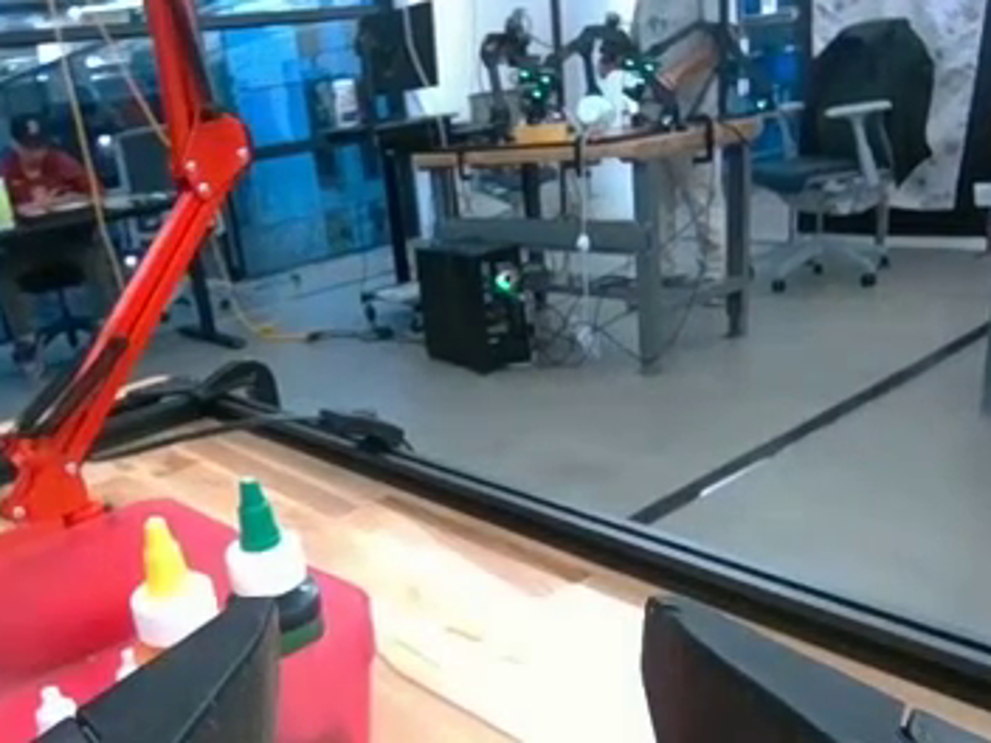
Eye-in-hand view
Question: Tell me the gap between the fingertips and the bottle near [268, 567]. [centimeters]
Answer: 21.6 centimetres

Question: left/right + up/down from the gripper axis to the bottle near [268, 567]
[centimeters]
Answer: left 5.4 centimetres, down 7.9 centimetres

